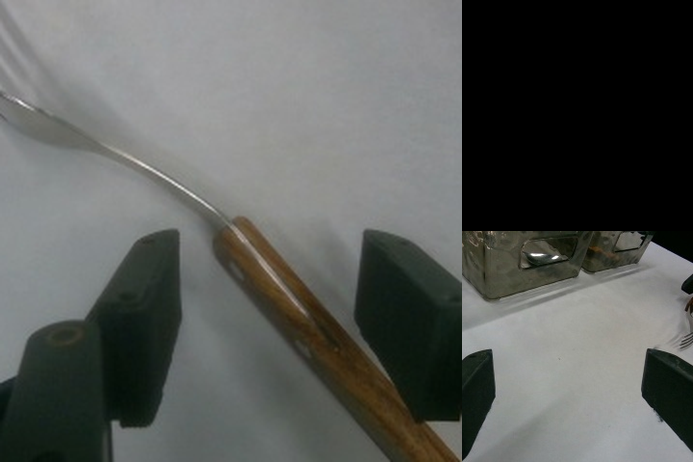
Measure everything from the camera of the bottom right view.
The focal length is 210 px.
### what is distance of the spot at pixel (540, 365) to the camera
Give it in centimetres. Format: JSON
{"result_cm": 17.7}

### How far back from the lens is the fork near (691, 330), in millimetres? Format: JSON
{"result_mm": 297}

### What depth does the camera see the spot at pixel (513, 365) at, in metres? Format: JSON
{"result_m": 0.169}

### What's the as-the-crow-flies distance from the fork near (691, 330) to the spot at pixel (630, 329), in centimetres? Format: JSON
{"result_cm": 9.8}

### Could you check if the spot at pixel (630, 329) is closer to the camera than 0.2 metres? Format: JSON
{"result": false}

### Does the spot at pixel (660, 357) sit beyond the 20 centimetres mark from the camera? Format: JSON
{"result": false}

